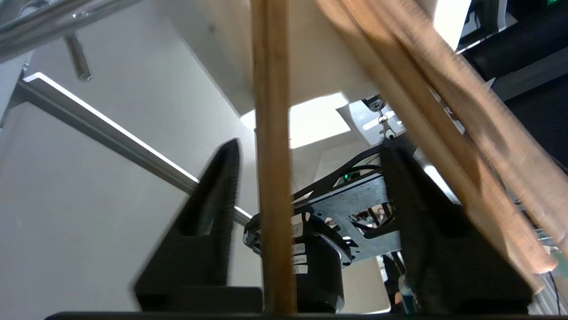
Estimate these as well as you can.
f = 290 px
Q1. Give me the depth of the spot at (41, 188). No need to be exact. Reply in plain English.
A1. The depth is 25 cm.

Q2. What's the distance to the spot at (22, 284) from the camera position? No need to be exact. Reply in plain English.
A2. The depth is 21 cm.

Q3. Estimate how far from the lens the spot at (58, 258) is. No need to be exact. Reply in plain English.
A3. That's 24 cm.

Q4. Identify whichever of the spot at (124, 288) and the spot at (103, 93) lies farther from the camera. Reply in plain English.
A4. It would be the spot at (103, 93).

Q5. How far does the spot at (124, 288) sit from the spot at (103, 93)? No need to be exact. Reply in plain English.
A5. That's roughly 23 cm.

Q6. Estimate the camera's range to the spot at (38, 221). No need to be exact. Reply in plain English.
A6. Its depth is about 24 cm.

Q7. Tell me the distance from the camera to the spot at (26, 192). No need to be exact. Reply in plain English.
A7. The depth is 24 cm.

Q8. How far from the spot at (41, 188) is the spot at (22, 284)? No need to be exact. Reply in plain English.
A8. Roughly 8 cm.

